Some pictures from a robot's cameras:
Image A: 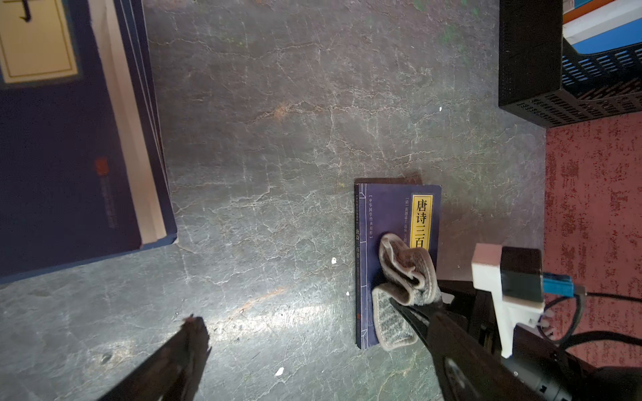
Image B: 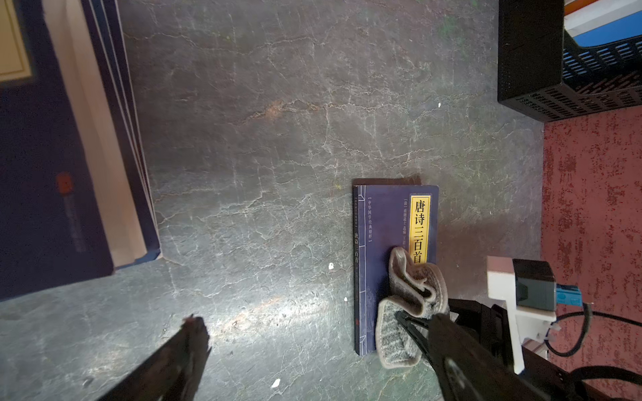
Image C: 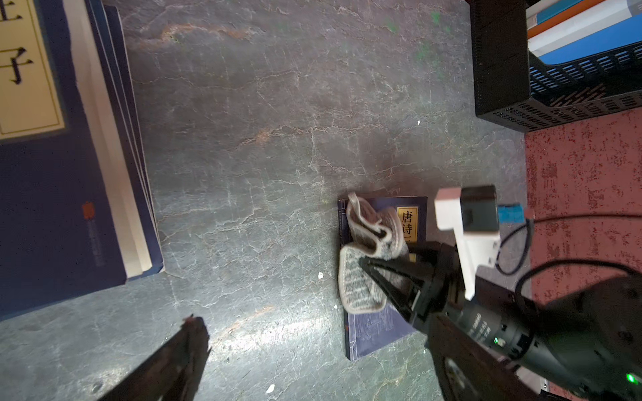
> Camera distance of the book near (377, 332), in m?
0.294 meters
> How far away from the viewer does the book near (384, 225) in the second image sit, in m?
0.275 meters
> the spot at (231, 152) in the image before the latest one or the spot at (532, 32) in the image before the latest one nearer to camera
The spot at (231, 152) in the image before the latest one
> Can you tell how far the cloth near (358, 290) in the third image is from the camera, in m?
0.279 meters
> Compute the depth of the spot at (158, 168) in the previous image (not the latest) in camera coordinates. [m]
0.170 meters
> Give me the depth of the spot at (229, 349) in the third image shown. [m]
0.214 meters
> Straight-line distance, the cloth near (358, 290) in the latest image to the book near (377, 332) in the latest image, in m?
0.066 meters
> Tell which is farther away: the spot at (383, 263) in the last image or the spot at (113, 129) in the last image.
The spot at (383, 263) in the last image
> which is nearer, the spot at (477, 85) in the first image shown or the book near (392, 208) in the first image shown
The book near (392, 208) in the first image shown
